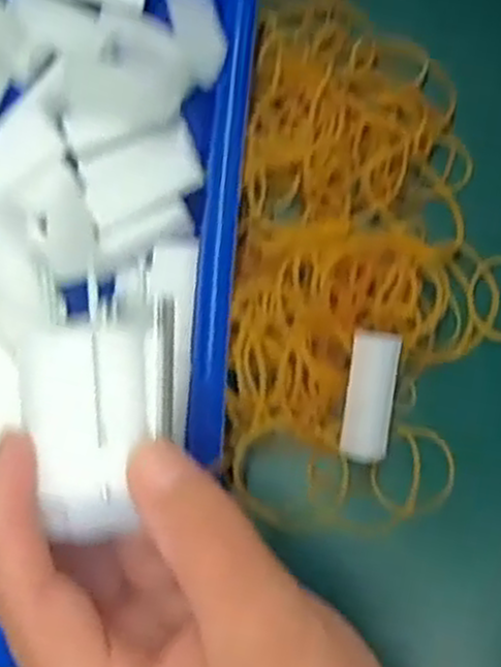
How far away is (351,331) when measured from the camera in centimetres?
30.9

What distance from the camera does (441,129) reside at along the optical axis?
33.4 cm

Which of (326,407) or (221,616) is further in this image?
(326,407)

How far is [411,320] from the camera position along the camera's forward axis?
30.9 cm

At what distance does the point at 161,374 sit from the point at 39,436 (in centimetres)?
3.5

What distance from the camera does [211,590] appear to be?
0.203 metres

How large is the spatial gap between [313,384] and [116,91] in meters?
0.138

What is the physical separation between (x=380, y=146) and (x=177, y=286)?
0.327 ft

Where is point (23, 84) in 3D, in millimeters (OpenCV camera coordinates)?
(-91, -101, 351)

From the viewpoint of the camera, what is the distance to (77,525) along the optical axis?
0.711 feet

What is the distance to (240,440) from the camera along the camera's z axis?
0.308 metres

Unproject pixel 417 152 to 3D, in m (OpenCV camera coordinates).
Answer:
(0.069, -0.074, 0.335)

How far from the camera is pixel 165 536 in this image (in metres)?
0.208

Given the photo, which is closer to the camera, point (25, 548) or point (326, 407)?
point (25, 548)

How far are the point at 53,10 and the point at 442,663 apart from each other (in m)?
0.305

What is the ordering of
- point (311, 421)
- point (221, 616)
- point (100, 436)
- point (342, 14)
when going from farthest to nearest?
point (342, 14) → point (311, 421) → point (100, 436) → point (221, 616)

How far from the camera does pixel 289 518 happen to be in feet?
1.030

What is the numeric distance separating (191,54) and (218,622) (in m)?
0.220

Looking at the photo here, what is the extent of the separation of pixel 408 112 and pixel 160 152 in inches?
3.95

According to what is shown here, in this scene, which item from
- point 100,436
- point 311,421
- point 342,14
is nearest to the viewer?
point 100,436

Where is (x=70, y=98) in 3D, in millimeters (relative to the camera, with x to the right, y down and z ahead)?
(-68, -91, 333)

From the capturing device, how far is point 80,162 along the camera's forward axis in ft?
1.091

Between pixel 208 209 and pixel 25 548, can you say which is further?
pixel 208 209
